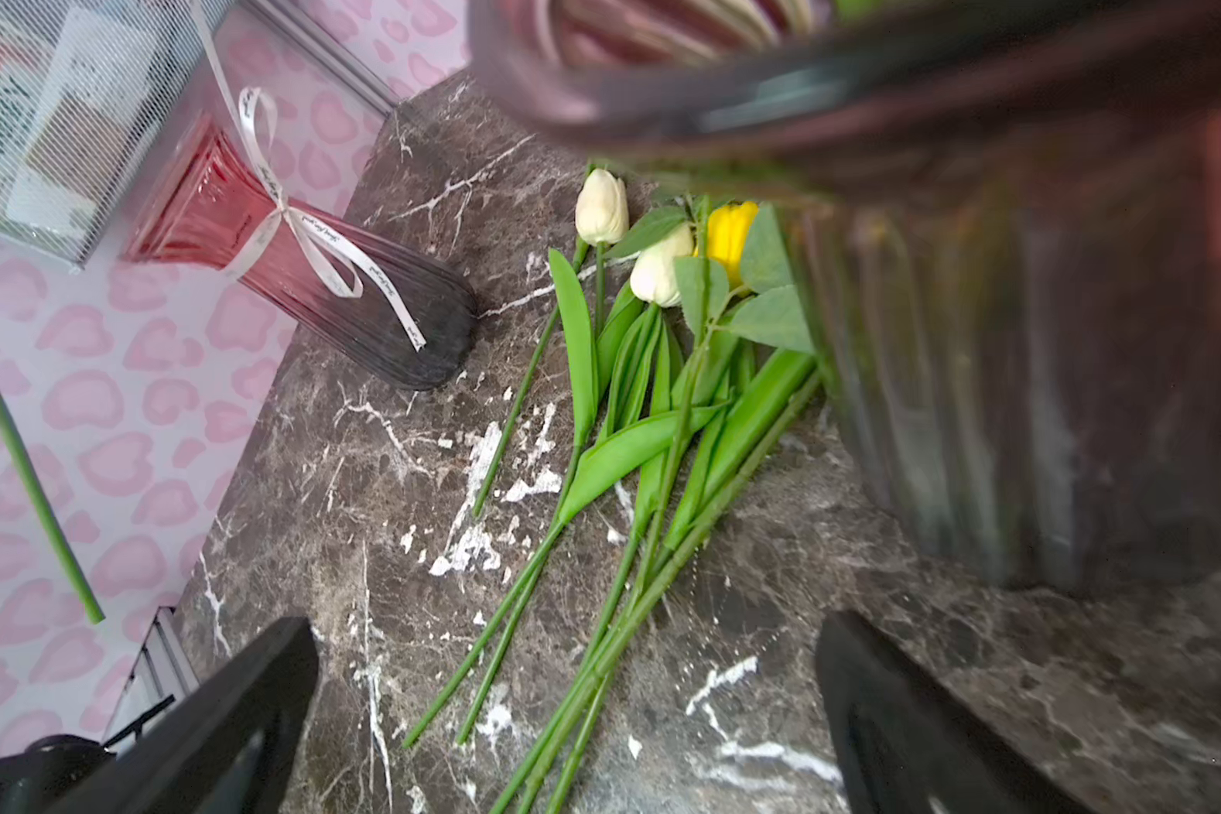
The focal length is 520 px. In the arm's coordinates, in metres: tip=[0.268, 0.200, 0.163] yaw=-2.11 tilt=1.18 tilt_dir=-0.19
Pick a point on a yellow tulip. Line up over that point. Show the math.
Yellow tulip: at (729, 222)
Where the gripper would land: (823, 687)
Gap right in the picture ≈ 0.017 m (measured in the arm's xy plane; from this camera angle, the point appears left of the landing spot)
Gap up in the picture ≈ 0.182 m
Picture right, in the arm's axes = (cos(yaw), sin(yaw)) = (cos(-2.11), sin(-2.11)) = (-0.513, -0.858)
Picture up, in the arm's axes = (-sin(yaw), cos(yaw)) = (0.858, -0.513)
Move = gap right × picture right + gap up × picture up = 0.017 × (-0.513, -0.858) + 0.182 × (0.858, -0.513) = (0.147, -0.108) m
Target = tip + move = (0.268, 0.200) + (0.147, -0.108) = (0.415, 0.092) m
Distance to move = √(0.147² + (-0.108)²) = 0.182 m
Lined up to begin with (within 0.02 m)? 0.182 ≥ 0.02, so no
